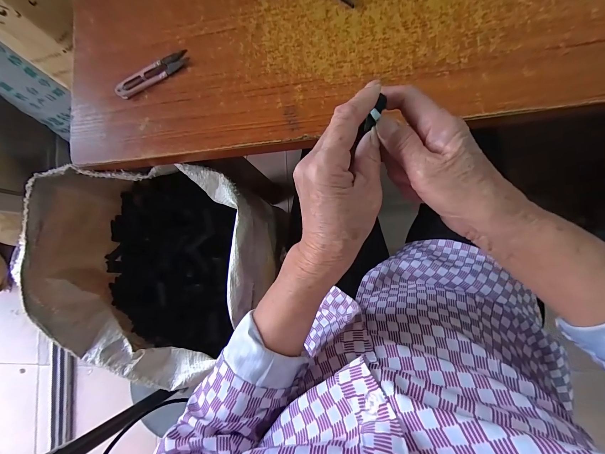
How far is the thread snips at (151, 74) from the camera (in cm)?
35.3
